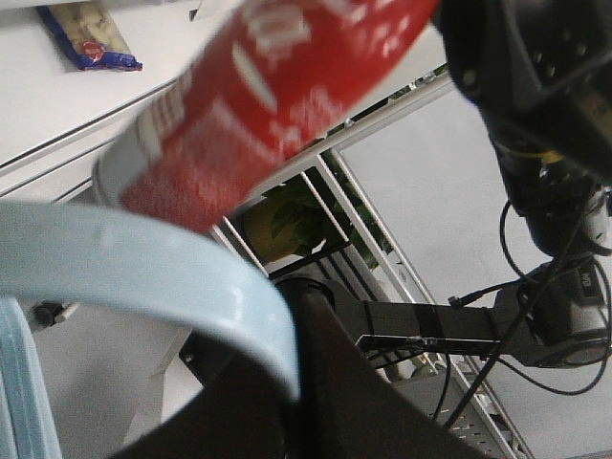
Prompt: how much farther is the point at (321,114) compared to the point at (144,277)
Measure in inches.
Response: 3.4

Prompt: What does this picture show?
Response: It is a tilted close-up view from a gripper, with a blurry red and white object and a pale blue curved piece in front, and a black robot arm, a white surface and a dish-rack-like frame behind.

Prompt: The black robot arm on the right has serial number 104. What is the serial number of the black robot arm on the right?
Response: Its serial number is 104.

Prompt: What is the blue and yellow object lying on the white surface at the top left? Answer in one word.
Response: Packet

Prompt: Assess if the point at (279,341) is at a larger distance from the camera than the point at (76,85). Reply YES or NO.
Response: NO

